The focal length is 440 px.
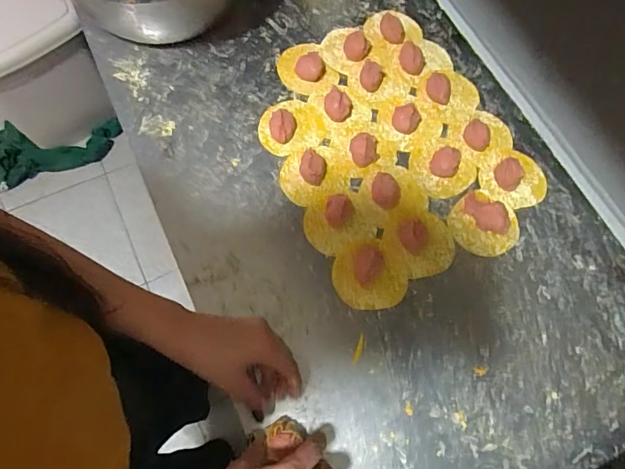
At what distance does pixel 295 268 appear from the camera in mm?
502

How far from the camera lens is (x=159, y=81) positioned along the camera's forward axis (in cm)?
57.8

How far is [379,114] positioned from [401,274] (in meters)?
0.213

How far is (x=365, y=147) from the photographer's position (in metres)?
0.537

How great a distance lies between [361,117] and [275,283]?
0.249 metres

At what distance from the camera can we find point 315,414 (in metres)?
0.455

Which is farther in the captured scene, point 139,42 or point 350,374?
point 139,42

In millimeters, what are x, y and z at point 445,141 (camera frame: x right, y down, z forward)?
(171, -120, 573)

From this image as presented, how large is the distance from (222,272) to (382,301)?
18.1 cm

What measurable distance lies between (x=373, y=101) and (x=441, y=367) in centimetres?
34.0

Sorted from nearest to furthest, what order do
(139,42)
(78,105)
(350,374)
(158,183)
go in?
(350,374) < (158,183) < (139,42) < (78,105)

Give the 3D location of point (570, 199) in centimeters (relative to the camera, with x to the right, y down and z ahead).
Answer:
(31.7, -4.4, 55.3)

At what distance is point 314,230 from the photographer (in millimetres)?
518

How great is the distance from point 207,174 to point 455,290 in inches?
12.69

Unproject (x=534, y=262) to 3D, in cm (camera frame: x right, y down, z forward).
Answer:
(25.8, 3.3, 52.5)

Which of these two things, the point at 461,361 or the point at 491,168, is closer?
the point at 461,361

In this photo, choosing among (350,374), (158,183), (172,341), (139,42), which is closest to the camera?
(172,341)

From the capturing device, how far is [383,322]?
1.611 feet

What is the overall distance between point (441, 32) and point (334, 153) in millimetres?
249

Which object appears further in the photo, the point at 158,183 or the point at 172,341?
the point at 158,183

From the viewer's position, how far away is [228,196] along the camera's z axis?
1.739ft

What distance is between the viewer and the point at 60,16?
1101mm

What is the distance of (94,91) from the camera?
1286 millimetres
